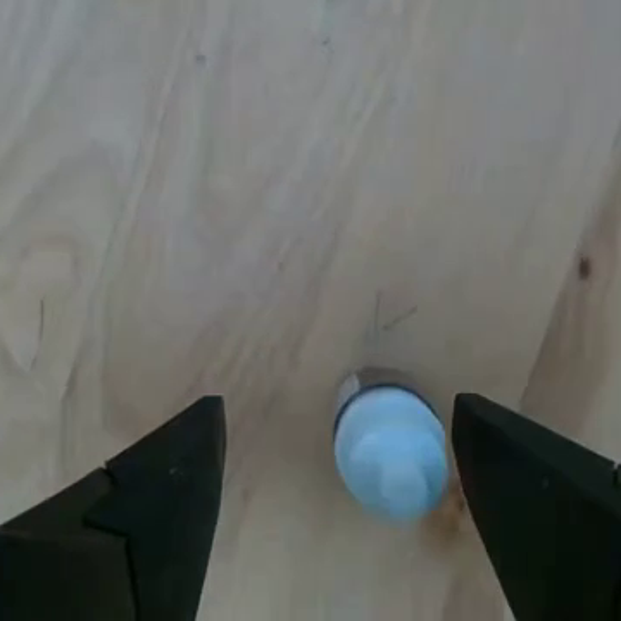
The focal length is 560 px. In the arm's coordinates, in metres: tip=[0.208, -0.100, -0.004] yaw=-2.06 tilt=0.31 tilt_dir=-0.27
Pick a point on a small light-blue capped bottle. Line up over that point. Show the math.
Small light-blue capped bottle: pixel (388, 449)
Where the gripper would land: (335, 413)
Offset right in the picture ≈ 0.007 m
Offset up in the picture ≈ 0.002 m
Picture right, in the arm's axes = (cos(yaw), sin(yaw)) = (cos(-2.06), sin(-2.06)) = (-0.470, -0.883)
Picture up, in the arm's axes = (-sin(yaw), cos(yaw)) = (0.883, -0.470)
Move = offset right × picture right + offset up × picture up = 0.007 × (-0.470, -0.883) + 0.002 × (0.883, -0.470) = (-0.002, -0.007) m
Target = tip + move = (0.208, -0.100) + (-0.002, -0.007) = (0.206, -0.107) m
Length of the move = √((-0.002)² + (-0.007)²) = 0.007 m
Lined up to begin with (within 0.02 m)? 0.007 < 0.02, so yes
